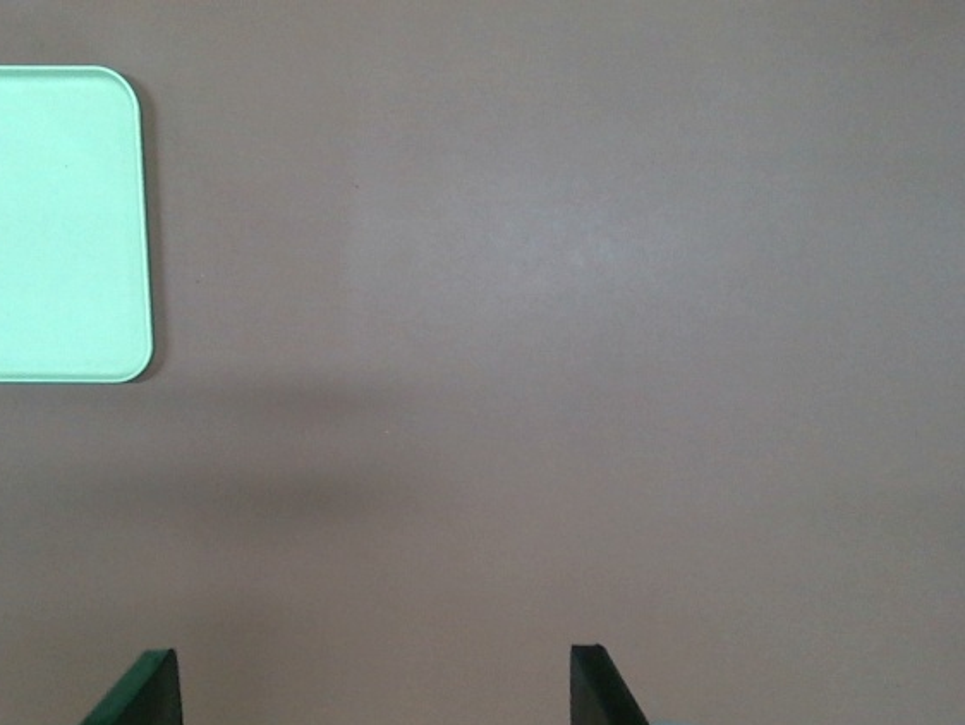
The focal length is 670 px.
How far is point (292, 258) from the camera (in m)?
0.58
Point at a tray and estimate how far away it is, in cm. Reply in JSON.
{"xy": [9, 249], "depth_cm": 57.8}
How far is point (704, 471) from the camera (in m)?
0.60
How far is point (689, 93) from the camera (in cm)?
54.7
